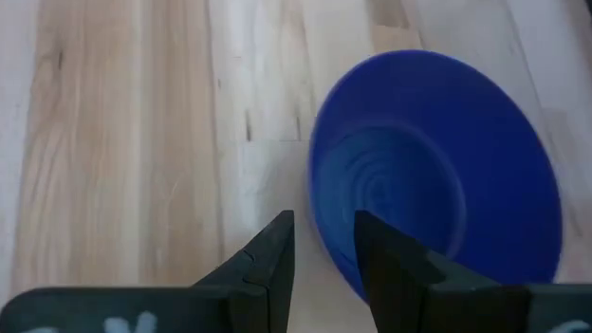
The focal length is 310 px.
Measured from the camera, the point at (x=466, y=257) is 143 millimeters away.
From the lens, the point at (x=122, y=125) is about 135 millimeters away.
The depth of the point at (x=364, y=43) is 187 millimeters.
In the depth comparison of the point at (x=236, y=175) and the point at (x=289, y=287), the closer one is the point at (x=289, y=287).
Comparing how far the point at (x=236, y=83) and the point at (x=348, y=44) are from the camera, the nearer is the point at (x=236, y=83).
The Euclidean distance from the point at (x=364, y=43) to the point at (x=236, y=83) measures 85 millimeters.
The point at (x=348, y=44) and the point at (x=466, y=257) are 132 millimeters apart.
